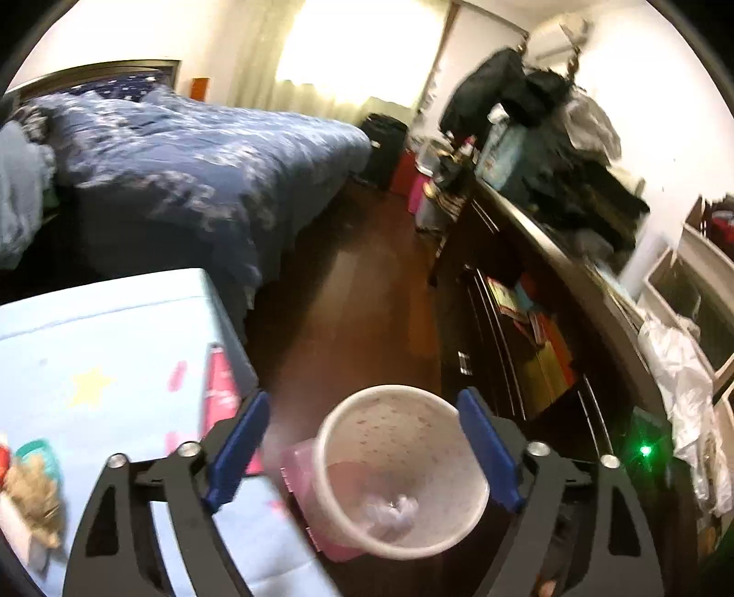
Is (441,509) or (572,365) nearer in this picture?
(441,509)

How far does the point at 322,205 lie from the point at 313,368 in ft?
2.767

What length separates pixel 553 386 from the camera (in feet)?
1.734

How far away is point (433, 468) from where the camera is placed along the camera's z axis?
0.385m

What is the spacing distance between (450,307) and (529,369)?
20.18 inches

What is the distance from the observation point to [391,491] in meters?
0.457

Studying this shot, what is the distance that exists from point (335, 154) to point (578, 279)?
0.853m

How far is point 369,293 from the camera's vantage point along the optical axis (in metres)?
1.228

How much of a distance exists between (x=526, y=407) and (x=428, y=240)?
1654 mm

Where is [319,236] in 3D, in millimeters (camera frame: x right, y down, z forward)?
(-229, -432, 1479)

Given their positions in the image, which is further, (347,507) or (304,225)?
(304,225)

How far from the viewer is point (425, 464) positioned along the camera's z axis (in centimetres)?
40.2

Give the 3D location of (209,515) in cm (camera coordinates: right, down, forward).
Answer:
(-3.7, 4.8, 4.8)

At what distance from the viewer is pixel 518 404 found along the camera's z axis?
0.494m

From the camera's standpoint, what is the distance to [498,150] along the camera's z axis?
859 mm

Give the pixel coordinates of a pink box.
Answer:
(298,468)

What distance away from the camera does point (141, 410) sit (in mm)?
157
